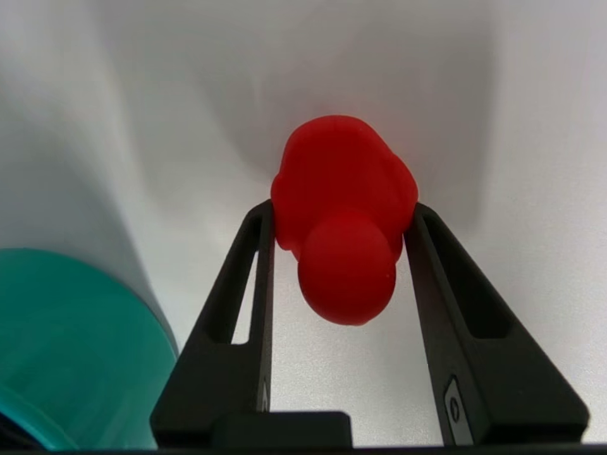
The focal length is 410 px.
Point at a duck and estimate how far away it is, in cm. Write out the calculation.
Pixel: (344, 203)
Edges: (313, 310), (363, 121)
Span in pixels = √((363 - 313)² + (310 - 121)²) = 196 px
Physical span ≈ 4.9 cm
Distance = focal length × physical span / span in pixels = 410 × 4.9 / 196 = 10.3 cm
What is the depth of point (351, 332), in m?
0.154
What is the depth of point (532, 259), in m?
0.140
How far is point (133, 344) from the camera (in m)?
0.136
